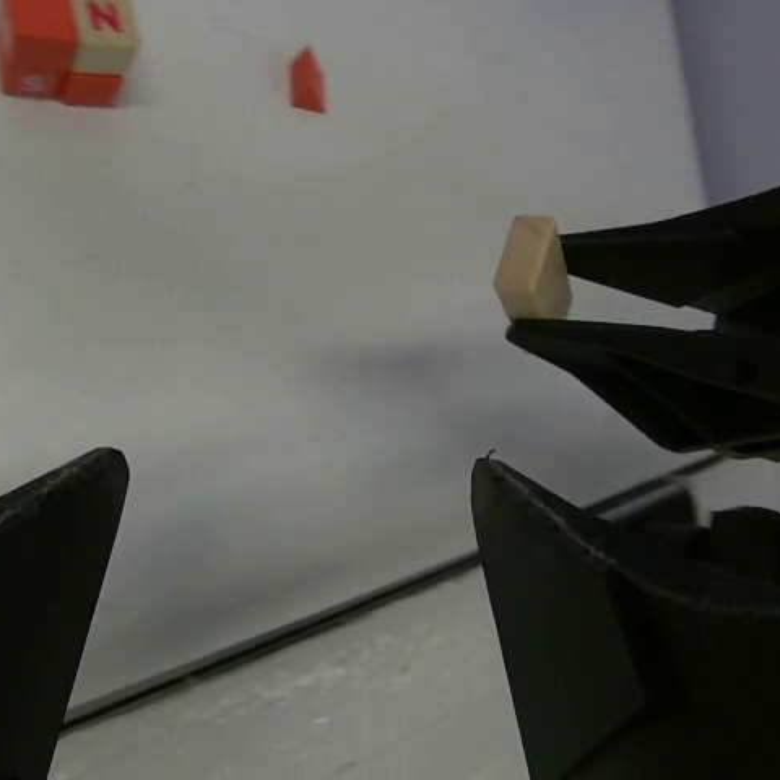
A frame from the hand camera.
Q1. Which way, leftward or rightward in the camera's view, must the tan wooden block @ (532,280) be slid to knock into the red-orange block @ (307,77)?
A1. Leftward.

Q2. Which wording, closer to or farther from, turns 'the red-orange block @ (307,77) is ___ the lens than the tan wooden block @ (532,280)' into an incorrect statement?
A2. Closer to.

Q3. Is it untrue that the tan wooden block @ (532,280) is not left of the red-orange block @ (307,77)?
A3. No.

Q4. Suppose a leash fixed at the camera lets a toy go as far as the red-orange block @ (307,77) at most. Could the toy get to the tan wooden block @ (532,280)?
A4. Yes.

